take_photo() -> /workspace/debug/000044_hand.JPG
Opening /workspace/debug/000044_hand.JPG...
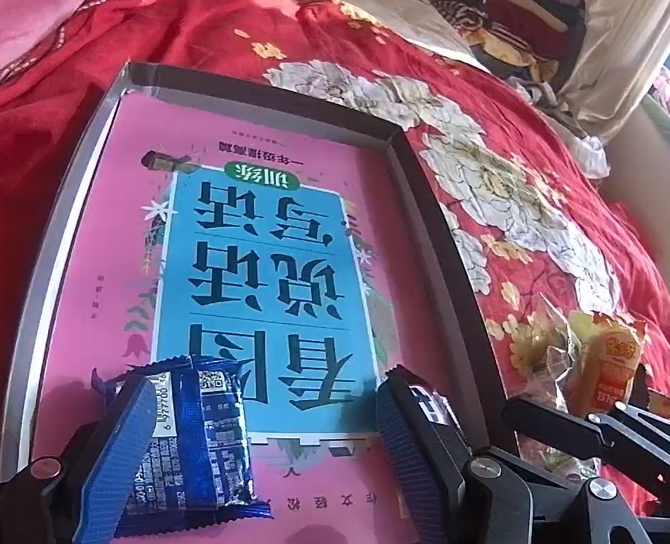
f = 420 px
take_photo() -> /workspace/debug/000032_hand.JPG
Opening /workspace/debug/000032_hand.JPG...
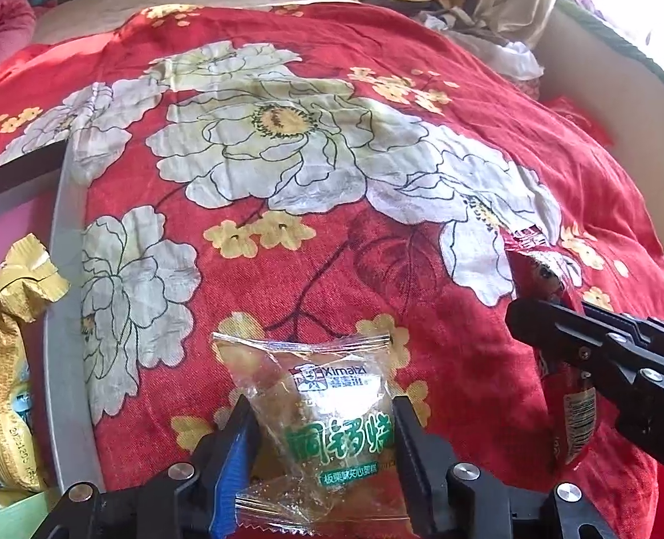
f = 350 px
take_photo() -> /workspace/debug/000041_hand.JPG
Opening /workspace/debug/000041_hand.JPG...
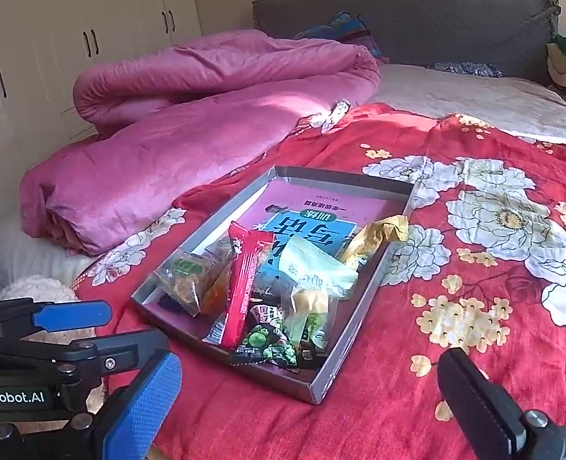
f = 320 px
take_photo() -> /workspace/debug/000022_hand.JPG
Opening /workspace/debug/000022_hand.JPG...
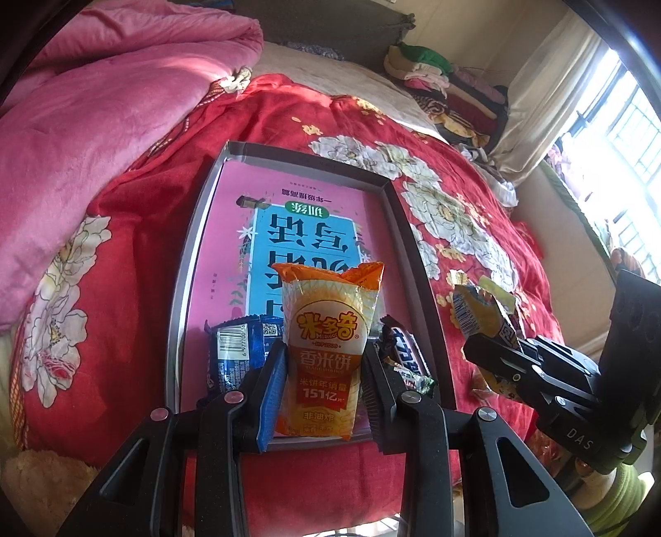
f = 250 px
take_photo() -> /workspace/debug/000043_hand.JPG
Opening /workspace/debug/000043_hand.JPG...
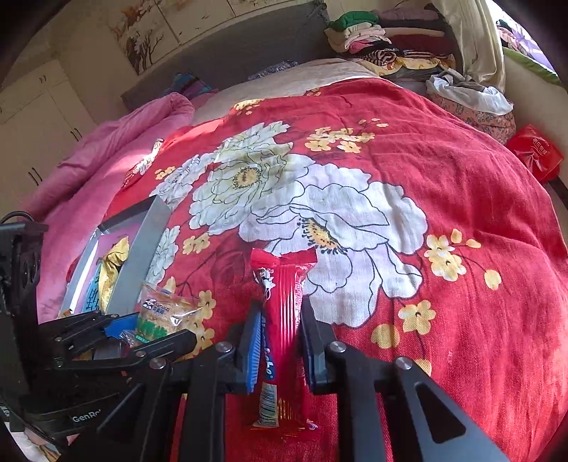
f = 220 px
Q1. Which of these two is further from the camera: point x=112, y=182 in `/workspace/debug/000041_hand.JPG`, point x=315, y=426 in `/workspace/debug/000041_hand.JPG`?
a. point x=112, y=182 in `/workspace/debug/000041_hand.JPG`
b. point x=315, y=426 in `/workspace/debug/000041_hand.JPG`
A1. a.

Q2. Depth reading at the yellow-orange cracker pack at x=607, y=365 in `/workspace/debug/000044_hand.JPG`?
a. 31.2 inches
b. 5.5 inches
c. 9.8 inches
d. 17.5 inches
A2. c.

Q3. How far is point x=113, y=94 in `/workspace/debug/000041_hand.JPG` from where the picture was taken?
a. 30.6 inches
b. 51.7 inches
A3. a.

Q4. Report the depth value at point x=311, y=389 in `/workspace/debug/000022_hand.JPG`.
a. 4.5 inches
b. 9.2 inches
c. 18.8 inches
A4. a.

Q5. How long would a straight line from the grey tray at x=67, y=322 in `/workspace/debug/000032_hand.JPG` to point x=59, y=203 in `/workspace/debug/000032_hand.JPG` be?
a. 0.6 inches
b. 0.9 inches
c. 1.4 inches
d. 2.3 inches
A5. d.

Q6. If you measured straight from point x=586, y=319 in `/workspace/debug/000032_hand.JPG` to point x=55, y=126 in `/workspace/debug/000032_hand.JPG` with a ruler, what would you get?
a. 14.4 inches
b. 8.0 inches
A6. a.

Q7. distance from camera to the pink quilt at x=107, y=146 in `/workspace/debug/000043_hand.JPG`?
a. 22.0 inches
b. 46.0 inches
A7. a.

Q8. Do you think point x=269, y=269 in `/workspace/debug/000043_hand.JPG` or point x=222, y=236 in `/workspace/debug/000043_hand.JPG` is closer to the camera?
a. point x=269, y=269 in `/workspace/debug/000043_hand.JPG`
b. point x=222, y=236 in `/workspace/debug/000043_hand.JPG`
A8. a.

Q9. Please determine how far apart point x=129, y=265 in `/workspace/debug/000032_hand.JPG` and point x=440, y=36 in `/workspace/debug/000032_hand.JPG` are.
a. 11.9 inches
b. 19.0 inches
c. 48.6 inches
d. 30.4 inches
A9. b.

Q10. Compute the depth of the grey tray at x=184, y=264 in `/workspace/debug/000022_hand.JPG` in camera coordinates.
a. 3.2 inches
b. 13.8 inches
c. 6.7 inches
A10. c.

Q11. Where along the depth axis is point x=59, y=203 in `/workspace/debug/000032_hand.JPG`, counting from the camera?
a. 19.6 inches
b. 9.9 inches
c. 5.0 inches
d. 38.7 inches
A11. c.

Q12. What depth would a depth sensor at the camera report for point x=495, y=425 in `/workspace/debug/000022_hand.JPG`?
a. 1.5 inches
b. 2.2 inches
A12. b.

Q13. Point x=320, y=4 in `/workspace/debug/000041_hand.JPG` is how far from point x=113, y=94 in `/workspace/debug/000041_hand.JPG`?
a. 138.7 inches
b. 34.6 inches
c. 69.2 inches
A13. c.

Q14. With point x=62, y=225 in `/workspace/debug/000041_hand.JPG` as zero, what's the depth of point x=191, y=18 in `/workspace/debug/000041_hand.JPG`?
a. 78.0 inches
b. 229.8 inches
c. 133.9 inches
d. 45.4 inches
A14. a.

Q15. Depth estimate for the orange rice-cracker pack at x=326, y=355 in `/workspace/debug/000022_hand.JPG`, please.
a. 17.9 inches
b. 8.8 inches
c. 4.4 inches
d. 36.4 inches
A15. c.

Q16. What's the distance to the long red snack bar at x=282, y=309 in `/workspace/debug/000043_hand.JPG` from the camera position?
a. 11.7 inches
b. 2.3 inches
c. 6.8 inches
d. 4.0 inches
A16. d.

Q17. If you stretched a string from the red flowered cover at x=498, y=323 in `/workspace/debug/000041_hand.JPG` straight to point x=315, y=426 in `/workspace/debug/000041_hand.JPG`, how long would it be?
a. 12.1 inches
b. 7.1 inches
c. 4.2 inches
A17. b.

